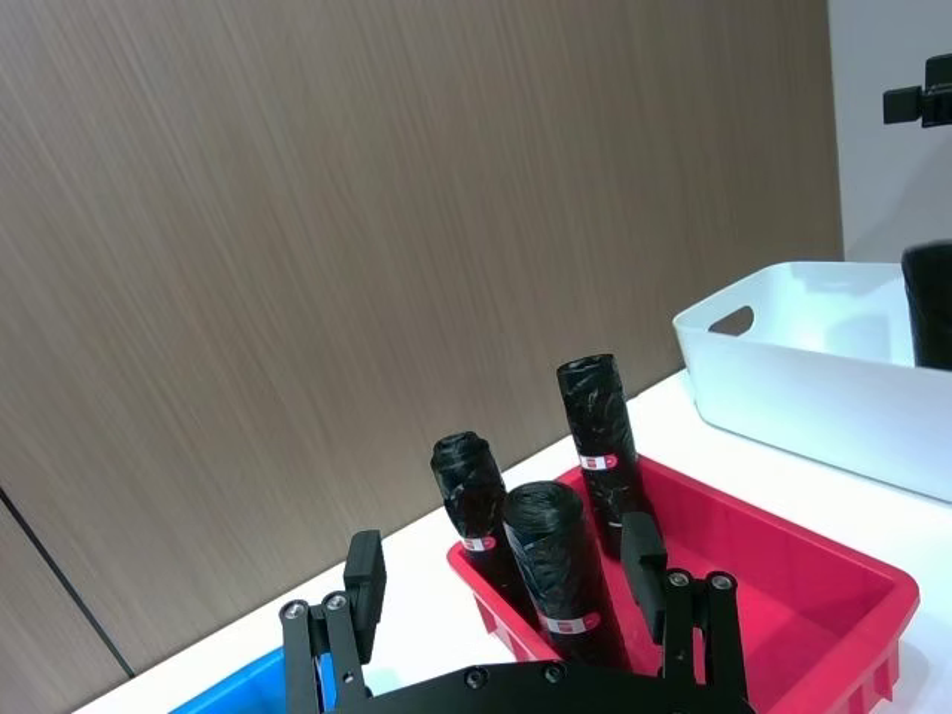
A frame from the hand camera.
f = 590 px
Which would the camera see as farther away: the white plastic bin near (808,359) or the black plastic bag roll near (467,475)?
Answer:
The white plastic bin.
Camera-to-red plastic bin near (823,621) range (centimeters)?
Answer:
35.4 centimeters.
